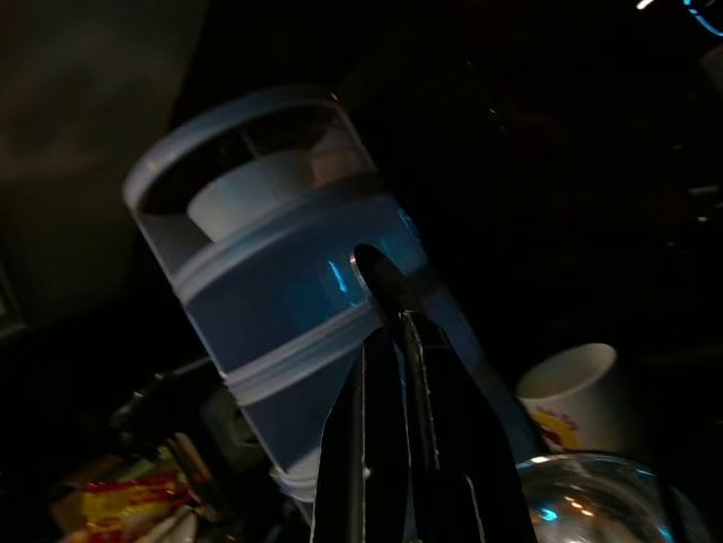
measured depth of point [583, 439]: 38 cm.
nearer of point [410, 475] and point [262, 215]: Point [410, 475].
dist point [262, 215] to point [350, 448]: 41 cm.
Euclidean point [410, 475]–point [284, 213]: 41 cm.
point [332, 333] depth from viewpoint: 46 cm.
distance from point [332, 333] to point [583, 439]: 24 cm.
depth of point [350, 448]: 7 cm.
